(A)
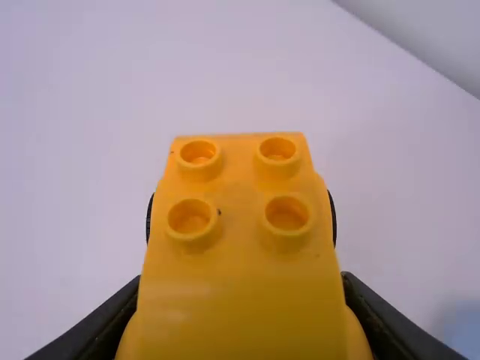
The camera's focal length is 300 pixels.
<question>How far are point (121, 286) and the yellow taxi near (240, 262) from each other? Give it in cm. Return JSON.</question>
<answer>{"value_cm": 18.5}</answer>
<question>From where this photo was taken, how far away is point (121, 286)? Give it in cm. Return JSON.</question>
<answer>{"value_cm": 21.5}</answer>
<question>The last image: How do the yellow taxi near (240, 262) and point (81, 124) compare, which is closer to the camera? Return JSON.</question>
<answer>{"value": "yellow taxi near (240, 262)"}</answer>
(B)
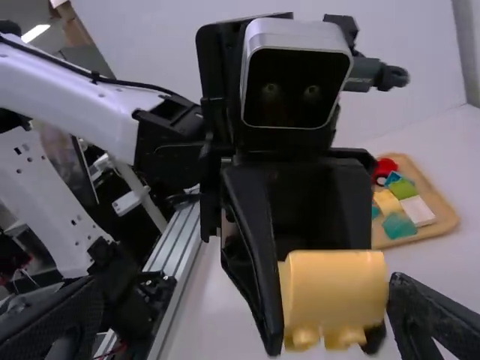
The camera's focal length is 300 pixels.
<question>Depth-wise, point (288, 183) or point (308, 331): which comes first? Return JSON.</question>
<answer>{"value": "point (308, 331)"}</answer>
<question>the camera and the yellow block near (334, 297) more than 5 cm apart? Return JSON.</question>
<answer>{"value": true}</answer>
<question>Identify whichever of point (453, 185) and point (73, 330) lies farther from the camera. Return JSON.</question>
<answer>{"value": "point (453, 185)"}</answer>
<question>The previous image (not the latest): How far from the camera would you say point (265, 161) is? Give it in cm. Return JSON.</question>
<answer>{"value_cm": 7.5}</answer>
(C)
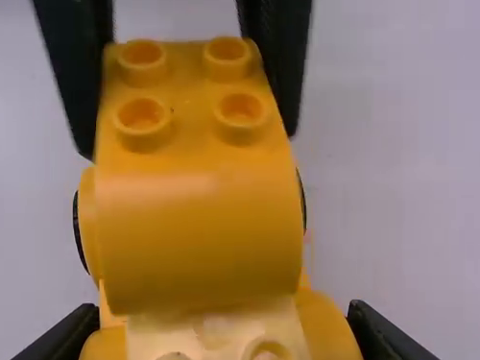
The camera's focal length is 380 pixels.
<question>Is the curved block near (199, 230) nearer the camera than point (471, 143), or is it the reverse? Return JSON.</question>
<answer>{"value": "curved block near (199, 230)"}</answer>
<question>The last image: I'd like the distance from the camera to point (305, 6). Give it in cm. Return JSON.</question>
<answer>{"value_cm": 7.3}</answer>
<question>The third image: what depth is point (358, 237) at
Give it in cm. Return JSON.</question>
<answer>{"value_cm": 12.5}</answer>
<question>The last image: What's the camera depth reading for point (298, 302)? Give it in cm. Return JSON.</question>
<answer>{"value_cm": 7.6}</answer>
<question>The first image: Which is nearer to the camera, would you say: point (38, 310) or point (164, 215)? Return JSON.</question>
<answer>{"value": "point (164, 215)"}</answer>
